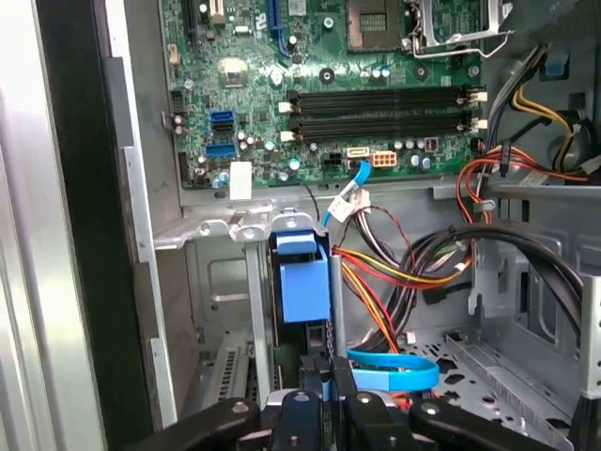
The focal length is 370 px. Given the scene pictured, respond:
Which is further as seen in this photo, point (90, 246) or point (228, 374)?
point (228, 374)

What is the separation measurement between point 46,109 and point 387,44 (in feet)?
0.798

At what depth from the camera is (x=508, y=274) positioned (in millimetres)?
276

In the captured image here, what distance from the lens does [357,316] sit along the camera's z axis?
329mm

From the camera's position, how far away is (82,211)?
0.135 meters

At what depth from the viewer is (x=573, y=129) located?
257 mm

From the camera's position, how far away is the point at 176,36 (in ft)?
0.891

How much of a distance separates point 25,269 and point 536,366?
12.13 inches

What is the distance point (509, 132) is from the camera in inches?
12.31

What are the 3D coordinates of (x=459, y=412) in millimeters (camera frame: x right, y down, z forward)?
(43, 50, 100)

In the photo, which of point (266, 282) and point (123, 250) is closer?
point (123, 250)

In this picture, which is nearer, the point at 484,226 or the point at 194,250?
the point at 484,226

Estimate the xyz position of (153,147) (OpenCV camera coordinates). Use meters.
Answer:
(-0.096, -0.054, 0.241)

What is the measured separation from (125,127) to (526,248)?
238 millimetres

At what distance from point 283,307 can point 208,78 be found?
19.7 cm

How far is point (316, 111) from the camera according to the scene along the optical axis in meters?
0.282

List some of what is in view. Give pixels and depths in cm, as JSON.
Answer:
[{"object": "disk", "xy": [302, 282], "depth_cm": 16.2}]

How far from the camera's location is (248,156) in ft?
0.945
